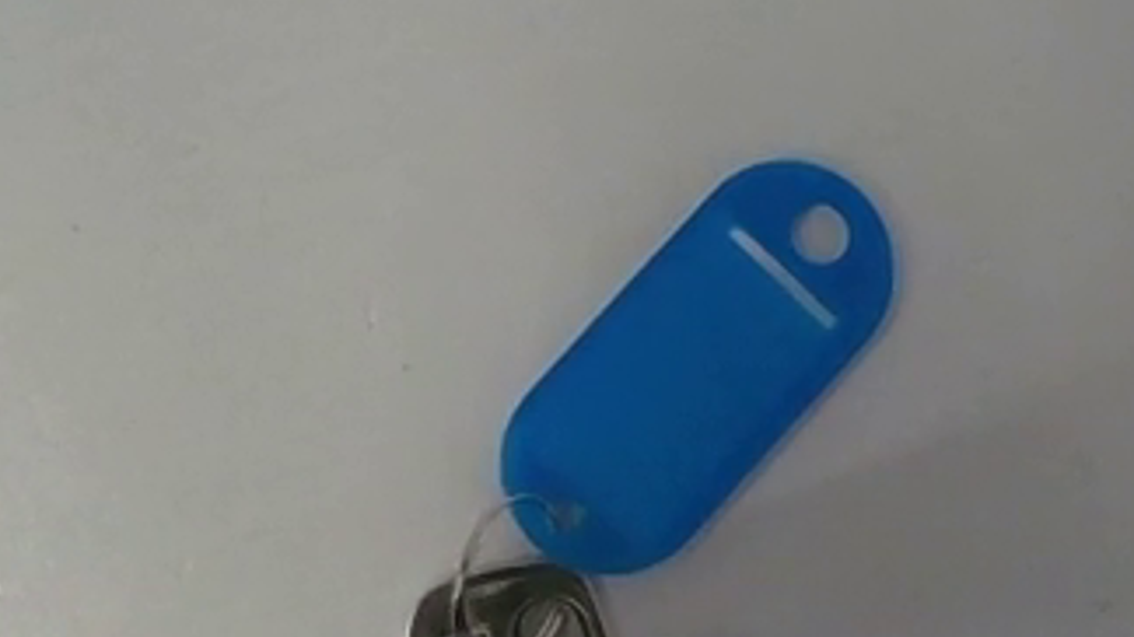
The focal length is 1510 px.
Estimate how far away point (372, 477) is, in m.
0.15
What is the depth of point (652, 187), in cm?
15.5
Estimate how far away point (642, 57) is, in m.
0.15
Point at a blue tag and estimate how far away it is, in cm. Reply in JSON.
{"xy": [743, 316], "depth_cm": 15.4}
